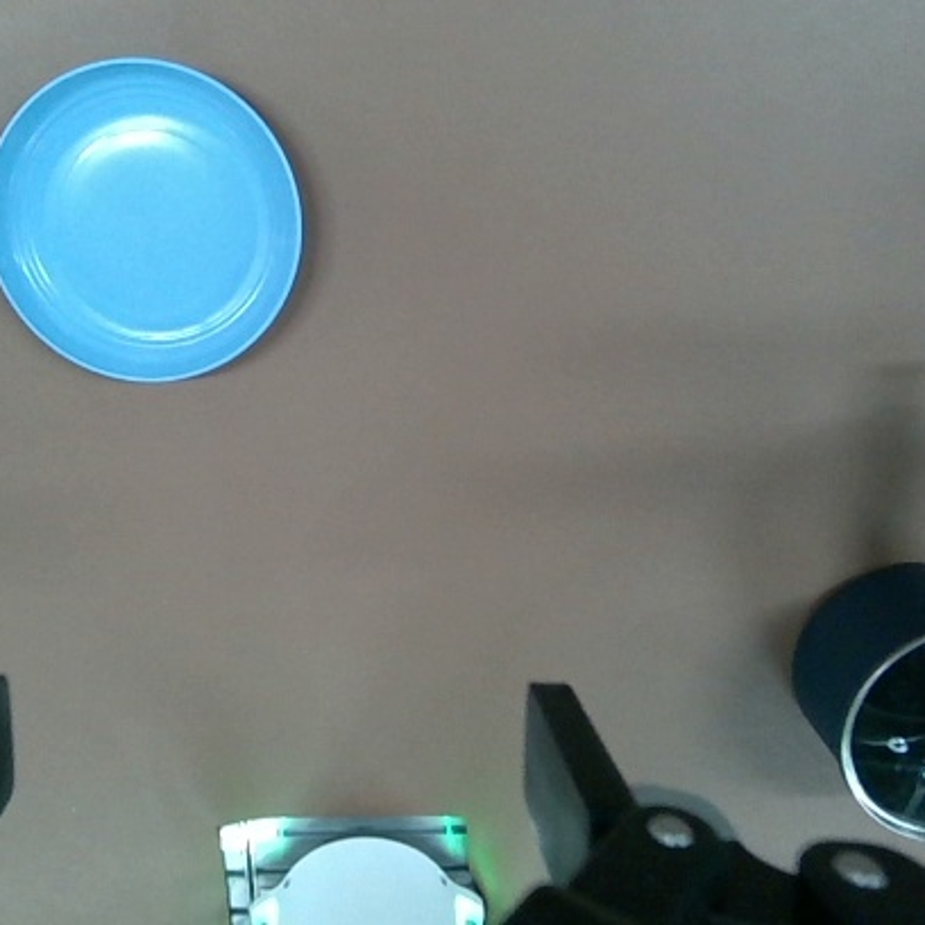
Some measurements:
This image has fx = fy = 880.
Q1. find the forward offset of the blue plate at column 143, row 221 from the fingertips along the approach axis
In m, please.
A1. 0.415

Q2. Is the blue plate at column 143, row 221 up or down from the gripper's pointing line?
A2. up

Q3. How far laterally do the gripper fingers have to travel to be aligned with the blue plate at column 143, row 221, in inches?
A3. 4.2 left

